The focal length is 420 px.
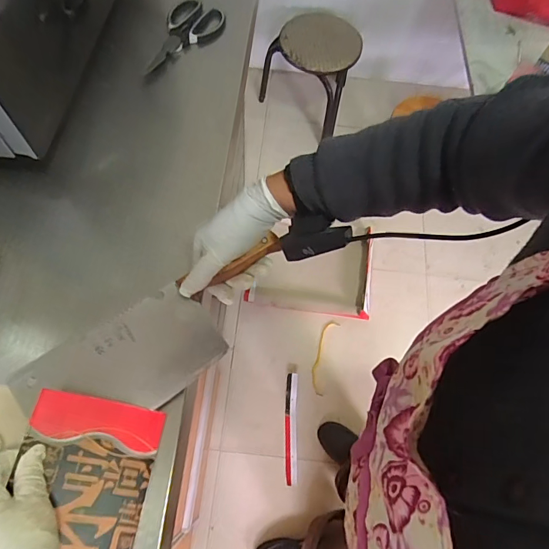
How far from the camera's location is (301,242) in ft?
1.406

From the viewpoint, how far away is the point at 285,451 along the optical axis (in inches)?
45.56

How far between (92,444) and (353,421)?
92.3 cm

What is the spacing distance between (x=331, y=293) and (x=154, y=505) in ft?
3.068

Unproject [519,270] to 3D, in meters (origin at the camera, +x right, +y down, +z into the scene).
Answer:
(0.146, -0.002, 0.254)

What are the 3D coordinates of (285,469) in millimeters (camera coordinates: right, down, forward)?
(31, 523, 1136)

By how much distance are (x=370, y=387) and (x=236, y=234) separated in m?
0.929

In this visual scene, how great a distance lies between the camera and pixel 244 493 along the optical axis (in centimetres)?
111.3

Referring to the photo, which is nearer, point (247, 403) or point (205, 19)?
point (205, 19)

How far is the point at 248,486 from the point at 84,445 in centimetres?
84.3

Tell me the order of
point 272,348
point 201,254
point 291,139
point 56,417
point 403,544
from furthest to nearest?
point 291,139, point 272,348, point 201,254, point 56,417, point 403,544

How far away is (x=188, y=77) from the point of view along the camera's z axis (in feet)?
2.192

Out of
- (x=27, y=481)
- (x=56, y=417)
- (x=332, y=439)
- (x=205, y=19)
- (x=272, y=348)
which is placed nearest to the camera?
(x=27, y=481)

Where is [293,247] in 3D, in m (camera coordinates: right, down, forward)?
(0.020, -0.027, 0.433)

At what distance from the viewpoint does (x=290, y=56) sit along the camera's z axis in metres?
1.296

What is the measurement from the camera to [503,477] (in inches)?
7.34

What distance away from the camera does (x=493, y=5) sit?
3.703 ft

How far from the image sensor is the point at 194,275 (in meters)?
0.435

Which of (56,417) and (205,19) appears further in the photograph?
(205,19)

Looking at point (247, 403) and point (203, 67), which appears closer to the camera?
point (203, 67)

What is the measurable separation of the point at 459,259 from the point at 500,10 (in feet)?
2.257

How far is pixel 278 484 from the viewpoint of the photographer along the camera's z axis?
3.691ft

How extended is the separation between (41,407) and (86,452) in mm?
58
